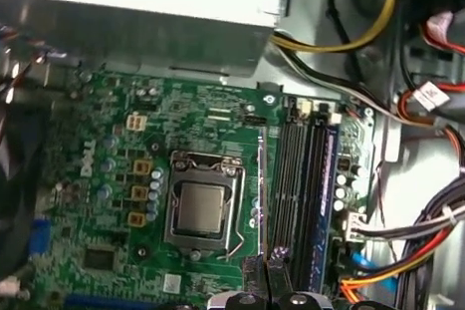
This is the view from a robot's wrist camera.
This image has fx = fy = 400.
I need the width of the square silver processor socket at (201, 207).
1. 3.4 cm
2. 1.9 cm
1. 3.4 cm
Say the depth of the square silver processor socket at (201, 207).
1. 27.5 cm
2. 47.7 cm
1. 27.5 cm
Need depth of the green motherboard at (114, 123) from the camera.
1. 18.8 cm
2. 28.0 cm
2. 28.0 cm
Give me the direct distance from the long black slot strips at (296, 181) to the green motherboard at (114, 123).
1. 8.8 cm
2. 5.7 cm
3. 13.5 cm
3. 13.5 cm
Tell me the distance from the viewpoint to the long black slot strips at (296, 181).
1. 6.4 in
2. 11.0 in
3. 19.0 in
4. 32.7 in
2. 11.0 in
